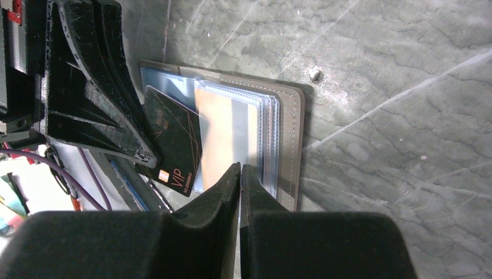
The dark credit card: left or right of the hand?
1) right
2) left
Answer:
2) left
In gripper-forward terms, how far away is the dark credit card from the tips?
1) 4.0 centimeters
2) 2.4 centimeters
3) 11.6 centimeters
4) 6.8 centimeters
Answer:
1) 4.0 centimeters
